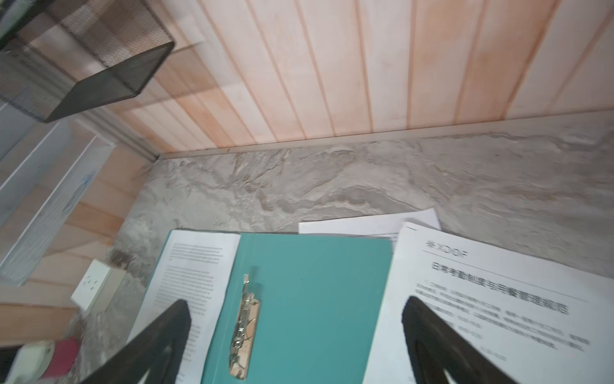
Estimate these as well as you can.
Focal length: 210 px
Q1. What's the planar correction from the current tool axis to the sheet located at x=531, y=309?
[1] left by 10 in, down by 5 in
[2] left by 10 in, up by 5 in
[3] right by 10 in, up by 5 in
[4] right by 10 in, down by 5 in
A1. [4] right by 10 in, down by 5 in

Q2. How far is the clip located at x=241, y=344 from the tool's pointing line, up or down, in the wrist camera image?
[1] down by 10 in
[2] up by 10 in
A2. [1] down by 10 in

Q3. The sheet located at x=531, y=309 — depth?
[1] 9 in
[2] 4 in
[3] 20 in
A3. [1] 9 in

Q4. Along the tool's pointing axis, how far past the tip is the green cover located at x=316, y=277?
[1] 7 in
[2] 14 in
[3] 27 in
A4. [1] 7 in

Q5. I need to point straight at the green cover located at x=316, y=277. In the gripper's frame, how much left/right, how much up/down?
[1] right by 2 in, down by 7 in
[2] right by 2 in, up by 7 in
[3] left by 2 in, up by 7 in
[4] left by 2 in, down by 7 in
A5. [1] right by 2 in, down by 7 in

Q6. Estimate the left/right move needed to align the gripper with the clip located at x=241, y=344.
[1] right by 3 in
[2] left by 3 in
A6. [2] left by 3 in

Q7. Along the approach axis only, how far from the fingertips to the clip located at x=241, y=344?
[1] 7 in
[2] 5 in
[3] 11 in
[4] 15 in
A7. [2] 5 in

